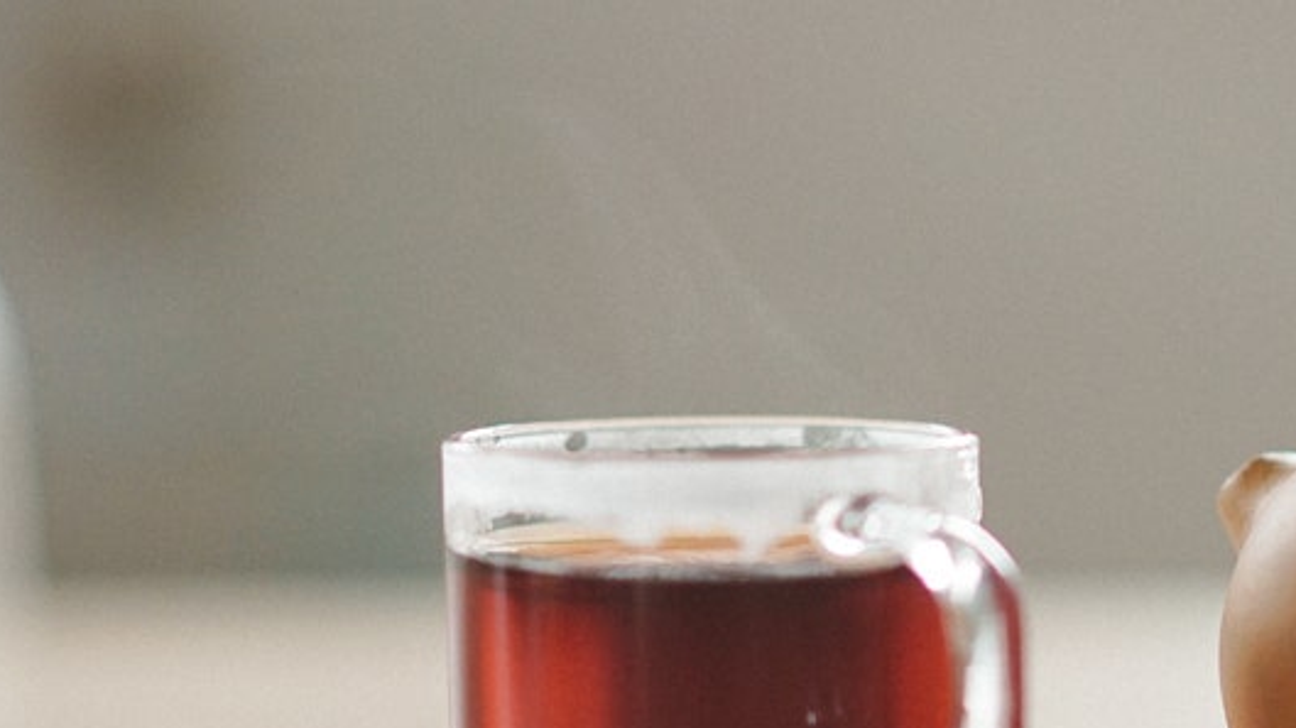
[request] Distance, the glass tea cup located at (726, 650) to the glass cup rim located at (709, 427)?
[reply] 7.7 centimetres.
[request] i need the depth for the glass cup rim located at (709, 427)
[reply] 73.1 centimetres.
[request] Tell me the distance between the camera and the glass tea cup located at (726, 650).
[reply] 66.4 centimetres.
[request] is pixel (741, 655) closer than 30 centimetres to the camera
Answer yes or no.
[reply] No.
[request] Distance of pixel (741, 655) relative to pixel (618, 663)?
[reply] 1.8 centimetres.
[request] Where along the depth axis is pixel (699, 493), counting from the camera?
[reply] 67.6 centimetres.
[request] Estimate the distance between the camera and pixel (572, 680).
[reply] 67.0 centimetres.
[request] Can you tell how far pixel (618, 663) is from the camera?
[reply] 66.6 centimetres.
